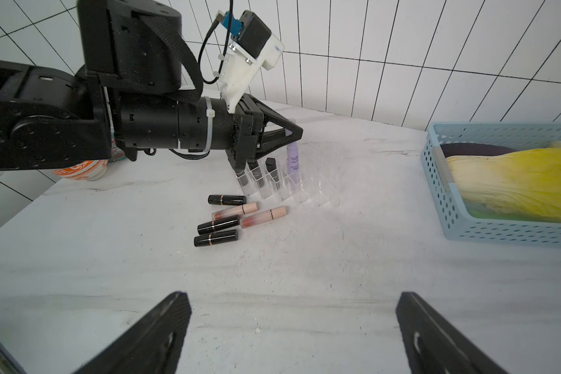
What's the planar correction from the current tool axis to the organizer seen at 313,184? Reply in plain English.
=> In the tool frame, pointing the fingers straight at the organizer seen at 313,184 calls for a shift of 4.1 centimeters to the right and 13.8 centimeters down.
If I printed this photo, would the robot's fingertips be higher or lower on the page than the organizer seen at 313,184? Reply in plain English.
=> The robot's fingertips are lower in the photo.
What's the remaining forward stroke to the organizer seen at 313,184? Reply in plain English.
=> The along-axis distance from the fingertips to the organizer seen at 313,184 works out to 36.4 centimeters.
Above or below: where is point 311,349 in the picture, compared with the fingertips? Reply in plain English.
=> In the picture, point 311,349 is below the fingertips.
